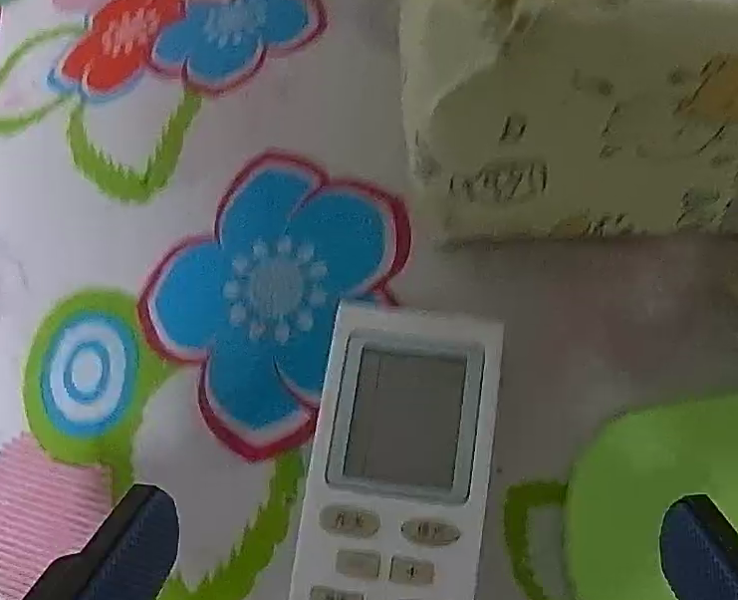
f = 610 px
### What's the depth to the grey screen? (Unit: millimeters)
148 mm

